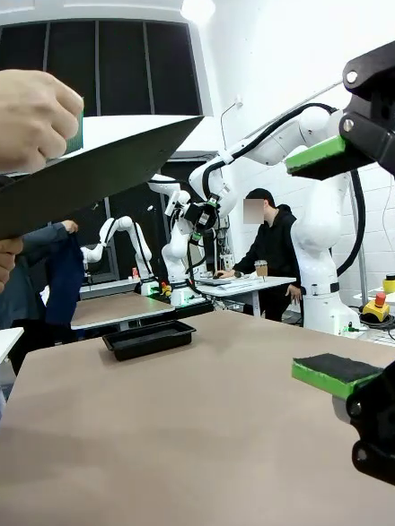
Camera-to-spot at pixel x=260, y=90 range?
12.5 feet
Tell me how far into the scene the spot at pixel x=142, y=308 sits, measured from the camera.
6.1 feet
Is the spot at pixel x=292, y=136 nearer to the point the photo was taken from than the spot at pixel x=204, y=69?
yep
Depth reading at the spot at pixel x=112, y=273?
14.6 feet
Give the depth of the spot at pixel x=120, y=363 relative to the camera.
2.0 feet
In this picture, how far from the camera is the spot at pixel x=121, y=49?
14.6 feet
